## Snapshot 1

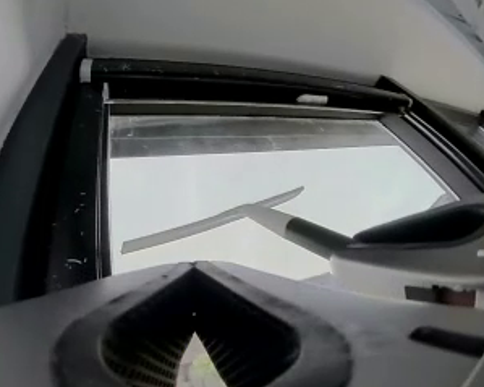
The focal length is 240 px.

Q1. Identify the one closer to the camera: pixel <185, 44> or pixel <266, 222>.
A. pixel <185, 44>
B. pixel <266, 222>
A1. B.

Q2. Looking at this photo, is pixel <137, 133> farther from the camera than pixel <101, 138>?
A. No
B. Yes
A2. B.

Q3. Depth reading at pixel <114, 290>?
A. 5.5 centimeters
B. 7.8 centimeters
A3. B.

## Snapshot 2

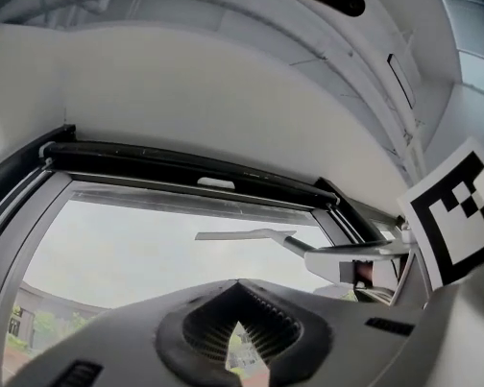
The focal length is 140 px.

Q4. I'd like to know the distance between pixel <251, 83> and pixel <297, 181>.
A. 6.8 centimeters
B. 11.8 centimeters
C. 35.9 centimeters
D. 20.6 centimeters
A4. C.

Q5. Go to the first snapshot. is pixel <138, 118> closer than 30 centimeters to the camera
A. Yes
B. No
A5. B.

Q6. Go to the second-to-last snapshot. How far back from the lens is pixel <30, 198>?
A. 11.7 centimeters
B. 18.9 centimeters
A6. A.

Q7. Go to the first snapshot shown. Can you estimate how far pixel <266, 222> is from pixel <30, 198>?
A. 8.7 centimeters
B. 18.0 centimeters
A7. B.

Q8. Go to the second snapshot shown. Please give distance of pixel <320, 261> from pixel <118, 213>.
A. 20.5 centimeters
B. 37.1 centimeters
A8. B.

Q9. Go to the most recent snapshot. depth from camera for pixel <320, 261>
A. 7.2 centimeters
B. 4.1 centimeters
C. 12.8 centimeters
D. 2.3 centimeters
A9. C.

